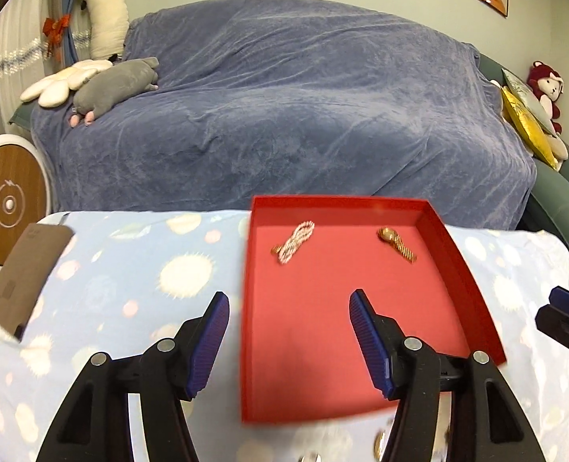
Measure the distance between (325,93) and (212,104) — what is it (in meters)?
0.402

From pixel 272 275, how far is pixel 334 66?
38.21 inches

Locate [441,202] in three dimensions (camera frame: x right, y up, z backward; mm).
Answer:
(550, 102, -736)

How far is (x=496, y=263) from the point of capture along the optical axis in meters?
0.286

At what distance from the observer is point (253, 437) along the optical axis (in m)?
0.148

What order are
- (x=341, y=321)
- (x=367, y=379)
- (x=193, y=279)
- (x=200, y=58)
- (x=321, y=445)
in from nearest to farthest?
(x=321, y=445)
(x=367, y=379)
(x=341, y=321)
(x=193, y=279)
(x=200, y=58)

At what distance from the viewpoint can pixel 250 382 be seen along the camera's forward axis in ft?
0.594

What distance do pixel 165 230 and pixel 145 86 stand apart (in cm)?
96.9

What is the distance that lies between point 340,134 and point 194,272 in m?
0.581

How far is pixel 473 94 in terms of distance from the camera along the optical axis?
85.2cm

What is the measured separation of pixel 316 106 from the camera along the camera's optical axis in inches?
27.28

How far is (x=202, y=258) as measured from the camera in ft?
0.924

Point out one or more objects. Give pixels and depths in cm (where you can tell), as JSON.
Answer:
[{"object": "gold wristwatch", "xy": [397, 242], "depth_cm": 29.6}, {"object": "multi-strand pearl bracelet", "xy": [295, 242]}, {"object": "flat brown card", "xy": [27, 274]}, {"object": "red tray", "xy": [458, 264], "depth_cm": 23.3}, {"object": "pale blue tablecloth", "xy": [138, 270], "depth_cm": 25.9}, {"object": "grey plush animal", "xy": [116, 84], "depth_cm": 69.1}]

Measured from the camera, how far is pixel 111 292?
234 millimetres

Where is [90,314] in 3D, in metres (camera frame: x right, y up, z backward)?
(-0.226, -0.096, -0.208)

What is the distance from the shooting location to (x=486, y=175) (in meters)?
0.689

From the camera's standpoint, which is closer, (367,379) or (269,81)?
(367,379)

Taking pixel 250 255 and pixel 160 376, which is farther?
pixel 250 255
